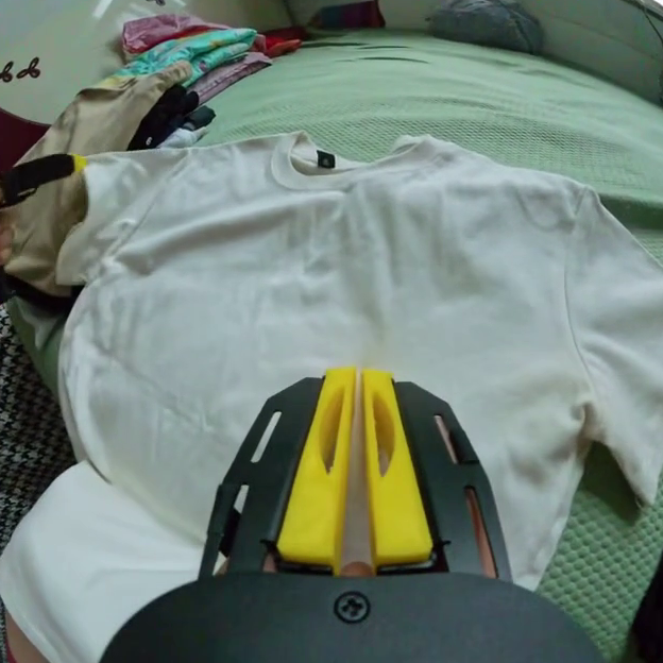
> Compute the depth of the point at (x=293, y=376) in camera coordinates. (in inches)
roughly 7.7 inches
> So how far away from us is the point at (x=568, y=539) in this picture (inches)?
roughly 4.1 inches
> How far is the point at (x=520, y=481) from me, looking through this camera (inches)?
roughly 4.9 inches
> The point at (x=417, y=367) closer than the point at (x=230, y=134)?
yes
> From where this photo was taken, how far away is the point at (x=554, y=504) (inches)?
roughly 4.5 inches
> Please give distance of the point at (x=568, y=539) from the point at (x=417, y=283). (in inches)
roughly 7.7 inches
